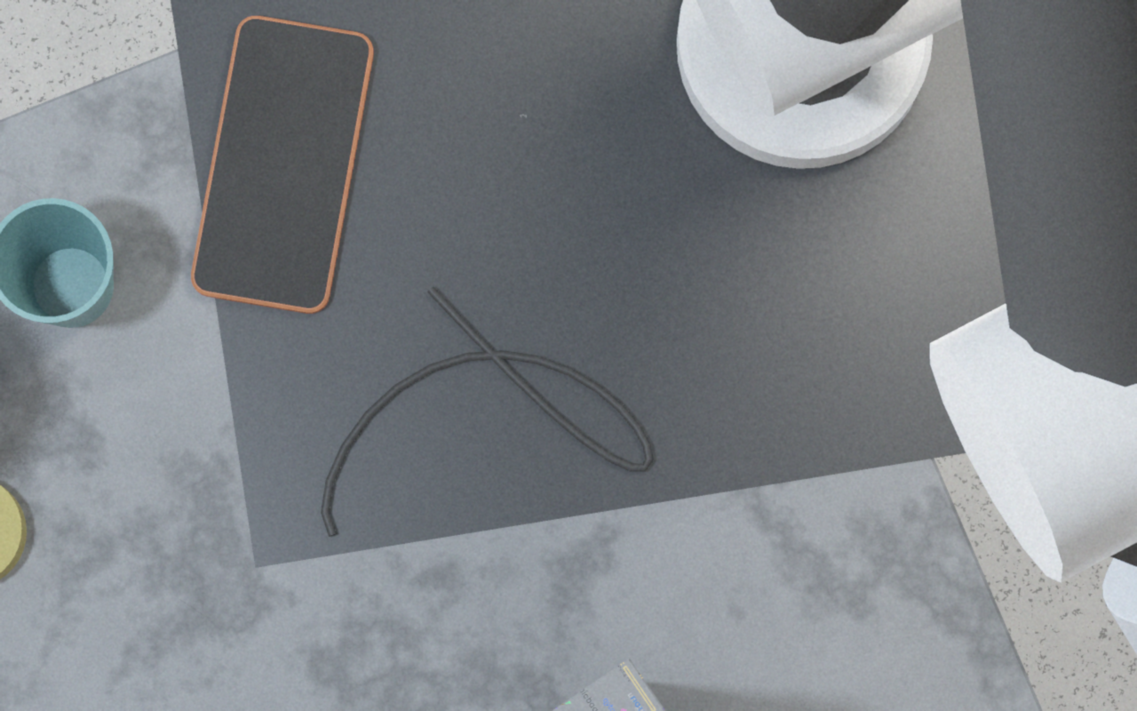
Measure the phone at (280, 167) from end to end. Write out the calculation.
True size: about 15.8 cm
Edge pixels: (256, 303), (307, 24)
Size in the image = sqrt((307 - 256)^2 + (303 - 24)^2) = 284 px
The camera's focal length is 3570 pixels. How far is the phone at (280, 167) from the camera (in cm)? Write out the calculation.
Depth = focal length * true size / size in the image = 3570 * 15.8 / 284 = 198.6 cm
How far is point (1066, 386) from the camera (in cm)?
133.9
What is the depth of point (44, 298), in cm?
194.2
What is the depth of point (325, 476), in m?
1.93
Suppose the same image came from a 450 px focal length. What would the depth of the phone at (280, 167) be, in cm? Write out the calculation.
Depth = focal length * true size / size in the image = 450 * 15.8 / 284 = 25.0 cm
